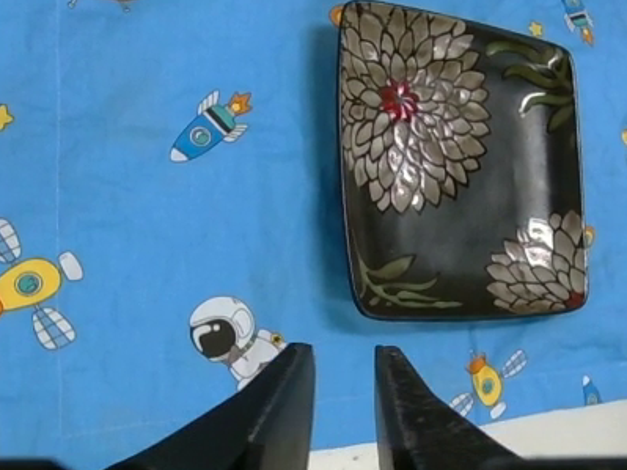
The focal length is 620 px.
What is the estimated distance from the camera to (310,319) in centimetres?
35.6

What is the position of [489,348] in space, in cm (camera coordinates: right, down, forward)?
(11.9, 7.7, 40.4)

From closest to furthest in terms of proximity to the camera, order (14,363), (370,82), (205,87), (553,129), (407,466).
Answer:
(407,466) → (14,363) → (205,87) → (370,82) → (553,129)

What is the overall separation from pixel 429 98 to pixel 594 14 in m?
0.190

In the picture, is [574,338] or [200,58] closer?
[200,58]

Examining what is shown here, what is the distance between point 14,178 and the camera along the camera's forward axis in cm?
30.8

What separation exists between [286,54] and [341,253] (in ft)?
0.397

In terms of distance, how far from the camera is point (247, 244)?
0.348 metres

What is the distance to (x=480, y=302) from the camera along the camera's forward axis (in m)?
0.386

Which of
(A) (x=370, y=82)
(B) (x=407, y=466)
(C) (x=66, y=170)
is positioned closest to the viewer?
(B) (x=407, y=466)

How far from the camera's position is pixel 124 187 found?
0.326m

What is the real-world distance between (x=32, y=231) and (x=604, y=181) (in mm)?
393

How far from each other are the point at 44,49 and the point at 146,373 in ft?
0.551

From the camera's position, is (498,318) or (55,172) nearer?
(55,172)

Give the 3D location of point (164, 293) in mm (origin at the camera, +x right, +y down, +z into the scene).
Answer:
(-77, 31, 327)

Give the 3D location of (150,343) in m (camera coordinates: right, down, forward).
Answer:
(-0.084, 0.056, 0.321)

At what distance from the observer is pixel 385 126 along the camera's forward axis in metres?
0.385

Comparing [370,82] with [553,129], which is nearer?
[370,82]

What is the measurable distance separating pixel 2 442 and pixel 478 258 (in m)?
0.290

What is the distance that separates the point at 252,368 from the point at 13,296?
0.123 m

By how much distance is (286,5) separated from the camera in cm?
37.7

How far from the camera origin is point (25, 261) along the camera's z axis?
0.304 m

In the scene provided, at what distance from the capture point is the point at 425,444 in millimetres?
82
